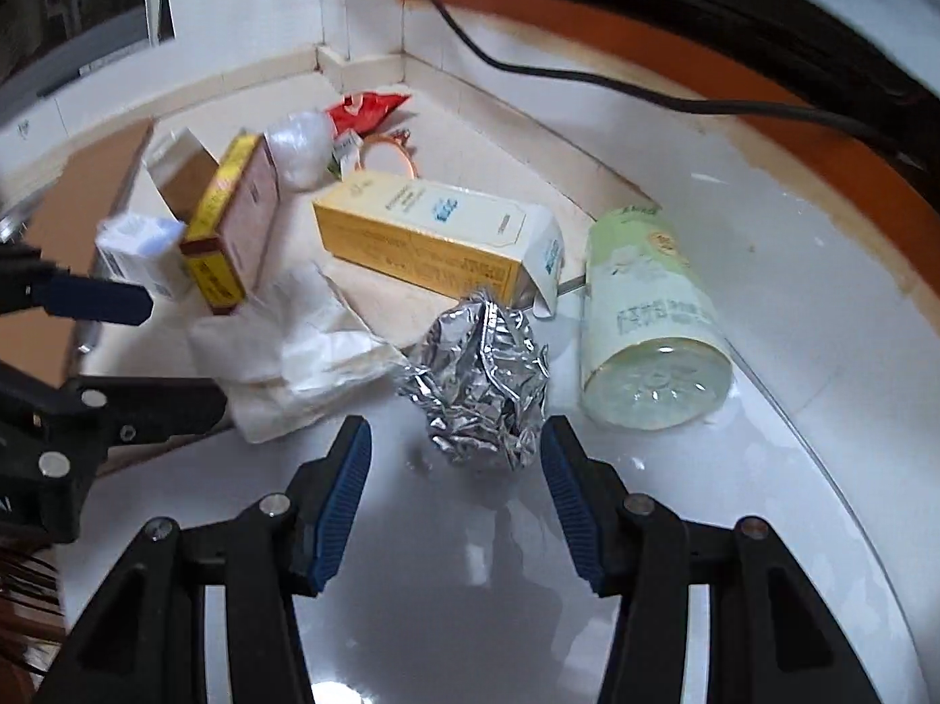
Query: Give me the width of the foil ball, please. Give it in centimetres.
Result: 5.4
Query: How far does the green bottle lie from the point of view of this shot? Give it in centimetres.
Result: 14.0
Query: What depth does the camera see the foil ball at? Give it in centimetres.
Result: 14.4
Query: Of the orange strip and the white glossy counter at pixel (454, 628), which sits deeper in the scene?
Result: orange strip
